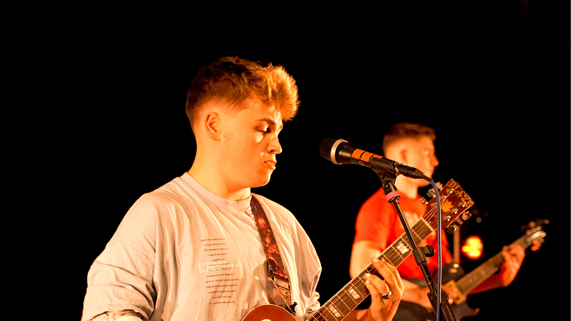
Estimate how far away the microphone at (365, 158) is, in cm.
298.2
